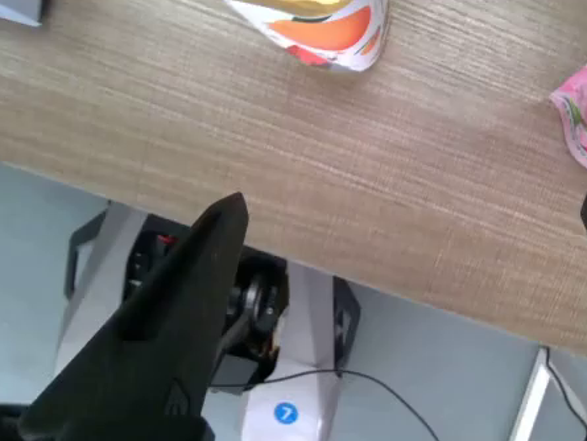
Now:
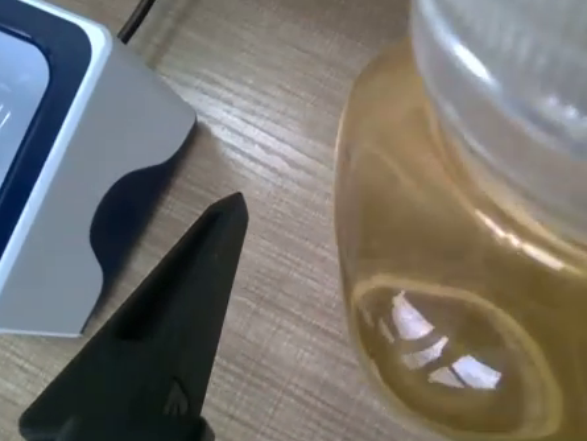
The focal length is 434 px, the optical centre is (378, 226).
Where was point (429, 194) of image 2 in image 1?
out of view
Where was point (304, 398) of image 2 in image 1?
[192, 51]
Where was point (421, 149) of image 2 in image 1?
out of view
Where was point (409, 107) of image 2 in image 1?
out of view
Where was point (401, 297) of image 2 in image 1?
out of view
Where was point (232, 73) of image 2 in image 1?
out of view
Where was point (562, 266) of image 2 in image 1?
out of view
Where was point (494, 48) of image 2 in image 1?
out of view
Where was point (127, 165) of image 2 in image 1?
out of view
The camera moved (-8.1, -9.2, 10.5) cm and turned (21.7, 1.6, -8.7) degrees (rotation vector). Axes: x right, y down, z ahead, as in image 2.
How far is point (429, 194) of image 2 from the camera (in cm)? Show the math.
Same point in image 1: out of view, so can't triangulate
Depth: about 19.7 cm
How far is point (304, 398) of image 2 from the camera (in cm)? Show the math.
Same point in image 1: (192, 51)
Lens distortion: small
Without the rotation = (192, 51) rotated by (-21.7, -1.6, 8.7) degrees = (208, 198)
Shift in y = 198 - 398 = -200 px
Pixels from centre = 198 - 226 = -28 px
Depth = (focal length * move down - pixels from centre * move ahead) / shift = (434 * (-9.2) - (-28) * 10.5) / (-200) = (-3992.8 - (-294)) / (-200) = -3698.8 / (-200) = 18.5 cm
